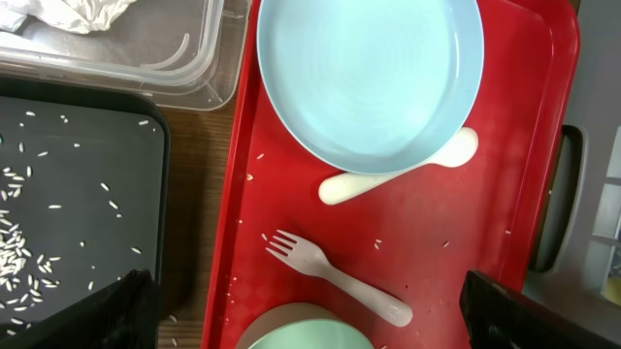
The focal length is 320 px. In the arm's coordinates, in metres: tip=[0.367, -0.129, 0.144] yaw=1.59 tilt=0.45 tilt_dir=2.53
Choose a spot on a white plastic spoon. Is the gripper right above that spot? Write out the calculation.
White plastic spoon: pixel (347, 184)
Spot straight below the gripper: (255, 200)
Error right in the image ≈ 0.072 m
Error up in the image ≈ 0.011 m
Image right, in the arm's axes = (cos(yaw), sin(yaw)) = (cos(1.59), sin(1.59)) = (-0.019, 1.000)
Image up, in the arm's axes = (-sin(yaw), cos(yaw)) = (-1.000, -0.019)
Move = error right × image right + error up × image up = 0.072 × (-0.019, 1.000) + 0.011 × (-1.000, -0.019) = (-0.012, 0.072) m
New position = tip + move = (0.367, -0.129) + (-0.012, 0.072) = (0.355, -0.057) m
Length of the move = √((-0.012)² + 0.072²) = 0.073 m
Lined up (within 0.02 m)? 0.073 ≥ 0.02, so no
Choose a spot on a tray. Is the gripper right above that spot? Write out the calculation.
Tray: pixel (451, 217)
Spot straight below the gripper: (255, 200)
Error right in the image ≈ 0.180 m
Error up in the image ≈ -0.024 m
Image right, in the arm's axes = (cos(yaw), sin(yaw)) = (cos(1.59), sin(1.59)) = (-0.019, 1.000)
Image up, in the arm's axes = (-sin(yaw), cos(yaw)) = (-1.000, -0.019)
Move = error right × image right + error up × image up = 0.180 × (-0.019, 1.000) + (-0.024) × (-1.000, -0.019) = (0.021, 0.180) m
New position = tip + move = (0.367, -0.129) + (0.021, 0.180) = (0.388, 0.051) m
Length of the move = √(0.021² + 0.180²) = 0.181 m
Lined up (within 0.02 m)? 0.181 ≥ 0.02, so no
